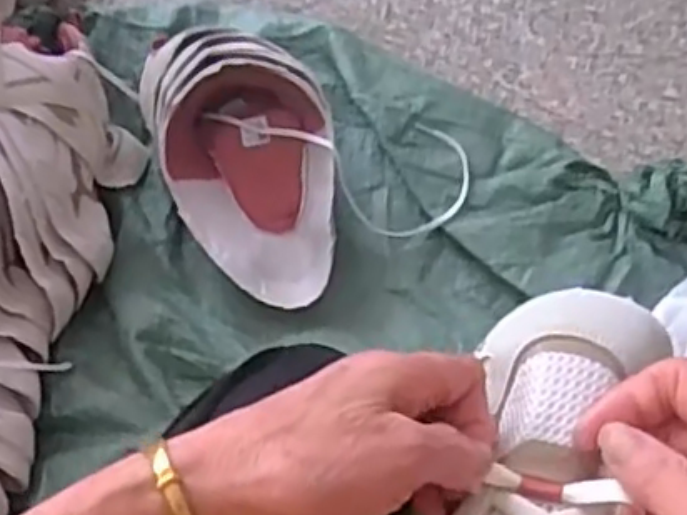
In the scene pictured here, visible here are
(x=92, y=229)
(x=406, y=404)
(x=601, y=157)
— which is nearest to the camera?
(x=406, y=404)

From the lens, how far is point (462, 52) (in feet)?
3.57

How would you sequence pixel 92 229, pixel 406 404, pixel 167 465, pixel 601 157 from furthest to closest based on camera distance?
pixel 601 157 > pixel 92 229 > pixel 406 404 > pixel 167 465

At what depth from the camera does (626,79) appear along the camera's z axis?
1063 millimetres

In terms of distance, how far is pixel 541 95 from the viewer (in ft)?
3.46

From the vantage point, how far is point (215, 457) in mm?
297

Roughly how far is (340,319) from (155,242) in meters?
0.20

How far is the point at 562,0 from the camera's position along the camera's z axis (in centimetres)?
112.0

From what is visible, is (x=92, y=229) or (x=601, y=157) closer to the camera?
(x=92, y=229)

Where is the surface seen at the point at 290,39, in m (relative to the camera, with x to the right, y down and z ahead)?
(-0.058, -0.241, 1.057)

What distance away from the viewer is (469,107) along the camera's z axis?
3.264 ft

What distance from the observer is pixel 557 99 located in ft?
3.46

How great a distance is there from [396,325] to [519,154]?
21.6cm

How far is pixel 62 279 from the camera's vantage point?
0.88m

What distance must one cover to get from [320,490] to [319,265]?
608 millimetres

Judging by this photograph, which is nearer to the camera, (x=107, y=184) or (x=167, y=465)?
(x=167, y=465)

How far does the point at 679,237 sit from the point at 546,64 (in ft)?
0.86

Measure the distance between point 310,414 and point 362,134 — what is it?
2.374 ft

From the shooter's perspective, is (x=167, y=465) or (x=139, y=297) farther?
(x=139, y=297)

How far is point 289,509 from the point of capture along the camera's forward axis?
11.62 inches

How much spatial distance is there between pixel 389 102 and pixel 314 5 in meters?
0.20

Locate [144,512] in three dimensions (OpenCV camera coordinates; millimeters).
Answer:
(-60, 77, 284)

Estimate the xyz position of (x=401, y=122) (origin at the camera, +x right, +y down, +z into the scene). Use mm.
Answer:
(58, -137, 975)
